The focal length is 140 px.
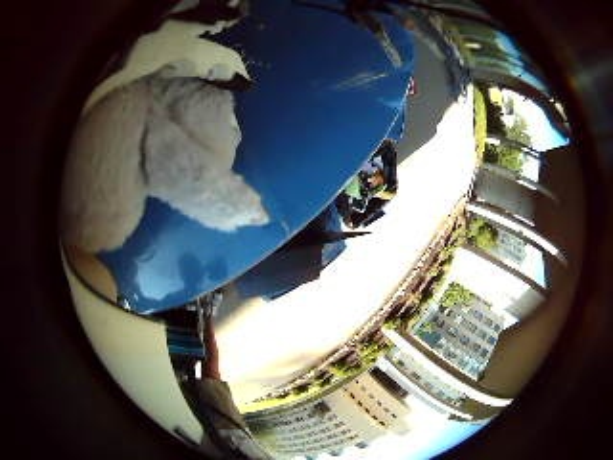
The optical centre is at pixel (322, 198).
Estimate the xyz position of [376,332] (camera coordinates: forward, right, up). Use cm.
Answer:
(361.8, 180.4, -388.2)

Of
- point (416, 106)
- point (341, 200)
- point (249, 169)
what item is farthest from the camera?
point (416, 106)

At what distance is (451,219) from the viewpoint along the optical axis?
4224 mm

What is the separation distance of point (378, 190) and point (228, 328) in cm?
166.7

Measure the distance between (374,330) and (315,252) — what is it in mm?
4828

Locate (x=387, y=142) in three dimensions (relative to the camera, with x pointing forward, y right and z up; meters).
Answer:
(0.841, 0.444, 0.465)

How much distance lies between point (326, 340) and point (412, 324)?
14.254 feet

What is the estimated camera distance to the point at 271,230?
138 mm

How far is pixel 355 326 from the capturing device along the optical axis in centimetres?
254.2

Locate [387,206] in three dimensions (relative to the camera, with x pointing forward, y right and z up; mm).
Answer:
(1510, 744, 76)

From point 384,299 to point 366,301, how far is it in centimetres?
106.3

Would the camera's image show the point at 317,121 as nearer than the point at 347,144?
Yes

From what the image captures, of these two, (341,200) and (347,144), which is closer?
(347,144)

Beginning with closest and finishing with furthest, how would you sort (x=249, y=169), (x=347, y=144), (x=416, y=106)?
(x=249, y=169) < (x=347, y=144) < (x=416, y=106)

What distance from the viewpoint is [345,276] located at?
1.467 meters

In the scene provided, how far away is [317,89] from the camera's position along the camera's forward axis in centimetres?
10.9

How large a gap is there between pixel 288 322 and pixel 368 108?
170.9 cm

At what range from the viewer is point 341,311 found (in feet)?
5.870

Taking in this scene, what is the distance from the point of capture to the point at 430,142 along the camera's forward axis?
5.744ft

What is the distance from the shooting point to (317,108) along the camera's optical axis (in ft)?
0.385

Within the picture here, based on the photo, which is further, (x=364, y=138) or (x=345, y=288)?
(x=345, y=288)

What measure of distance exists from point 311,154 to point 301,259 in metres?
0.458

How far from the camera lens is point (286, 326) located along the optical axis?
1.245 metres
